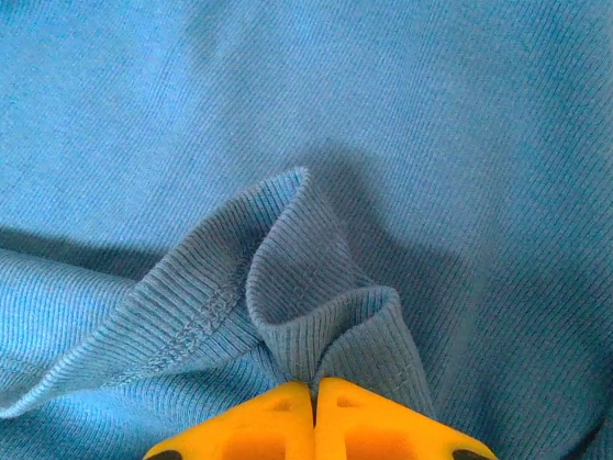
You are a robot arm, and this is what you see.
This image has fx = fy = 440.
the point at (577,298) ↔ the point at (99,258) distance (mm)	146
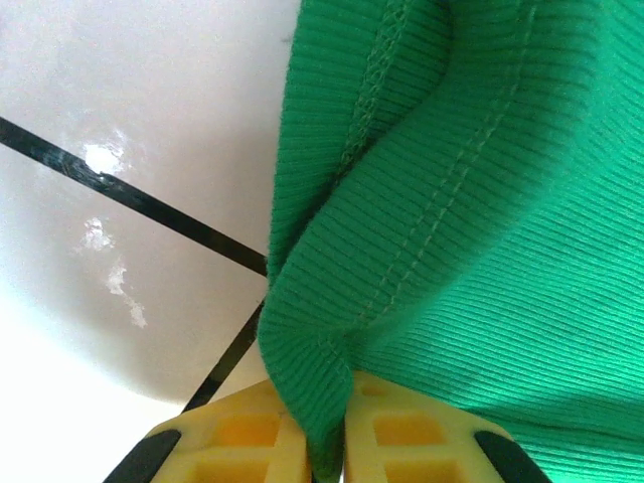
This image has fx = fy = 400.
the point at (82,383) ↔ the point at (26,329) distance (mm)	16
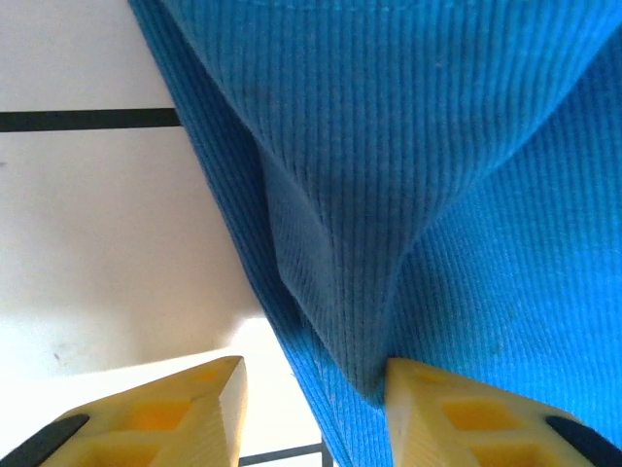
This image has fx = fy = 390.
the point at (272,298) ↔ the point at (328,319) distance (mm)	19
